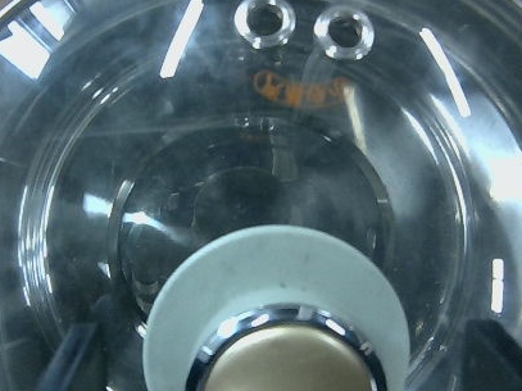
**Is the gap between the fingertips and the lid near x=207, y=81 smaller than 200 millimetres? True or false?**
true

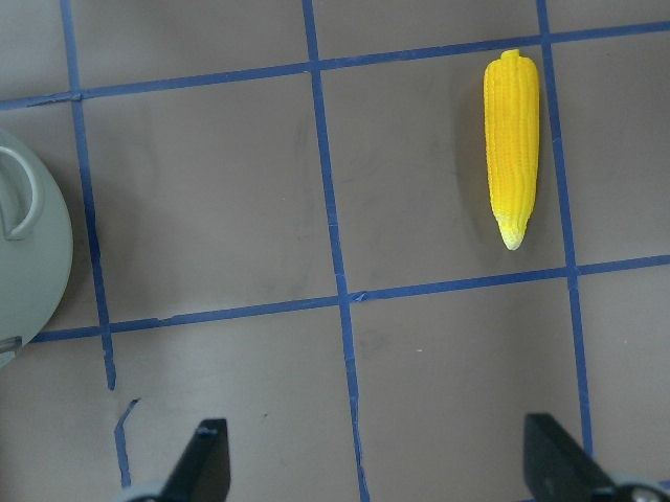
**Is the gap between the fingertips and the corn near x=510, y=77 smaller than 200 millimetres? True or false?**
false

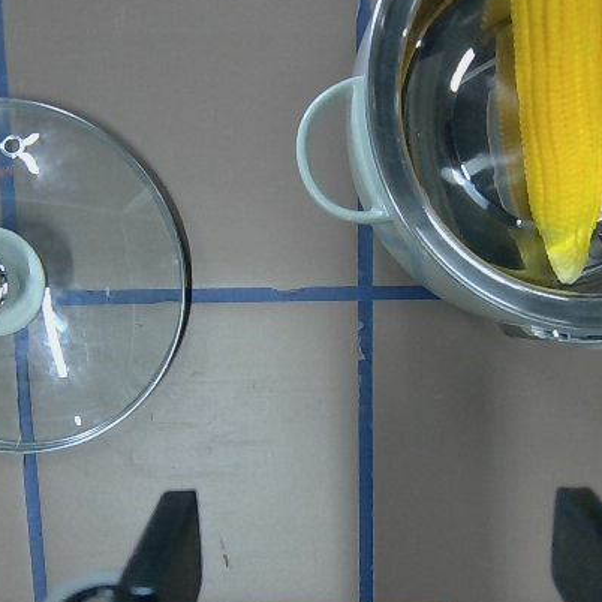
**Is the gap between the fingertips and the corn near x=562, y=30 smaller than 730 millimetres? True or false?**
true

